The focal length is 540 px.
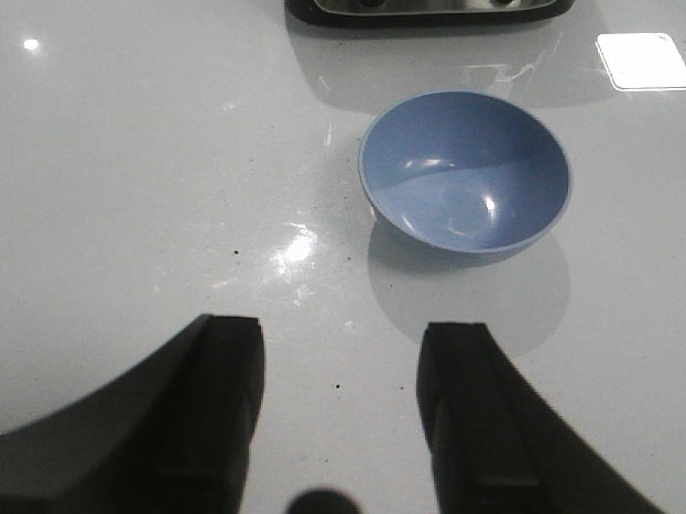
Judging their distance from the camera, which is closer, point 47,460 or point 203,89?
point 47,460

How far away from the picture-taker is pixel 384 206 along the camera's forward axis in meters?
0.384

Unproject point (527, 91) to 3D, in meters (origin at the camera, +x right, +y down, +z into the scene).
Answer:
(0.156, -0.140, 0.452)

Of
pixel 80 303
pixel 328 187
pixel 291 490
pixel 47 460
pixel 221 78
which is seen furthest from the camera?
pixel 221 78

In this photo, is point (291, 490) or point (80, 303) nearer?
point (291, 490)

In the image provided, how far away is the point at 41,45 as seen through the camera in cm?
48.3

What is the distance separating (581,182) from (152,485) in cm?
39.4

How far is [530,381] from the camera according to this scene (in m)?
0.327

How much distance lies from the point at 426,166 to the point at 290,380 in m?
0.186

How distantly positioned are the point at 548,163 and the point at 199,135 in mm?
263

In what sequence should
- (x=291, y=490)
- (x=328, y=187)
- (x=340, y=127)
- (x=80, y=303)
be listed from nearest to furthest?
(x=291, y=490), (x=80, y=303), (x=328, y=187), (x=340, y=127)

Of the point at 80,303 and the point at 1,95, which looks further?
the point at 1,95

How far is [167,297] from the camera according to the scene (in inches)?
14.02

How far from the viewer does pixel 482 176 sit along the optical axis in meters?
0.397

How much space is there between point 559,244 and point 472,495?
33.1 cm

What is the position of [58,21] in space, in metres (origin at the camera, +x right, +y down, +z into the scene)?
(-0.266, -0.220, 0.501)

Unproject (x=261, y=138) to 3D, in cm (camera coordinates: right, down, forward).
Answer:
(-6.5, -9.5, 42.8)

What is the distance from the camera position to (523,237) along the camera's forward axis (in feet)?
1.110

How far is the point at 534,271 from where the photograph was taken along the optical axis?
365 millimetres

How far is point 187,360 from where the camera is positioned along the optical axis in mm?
97

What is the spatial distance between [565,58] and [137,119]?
0.371 m

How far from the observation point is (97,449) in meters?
0.070

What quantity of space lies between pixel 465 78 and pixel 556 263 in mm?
188
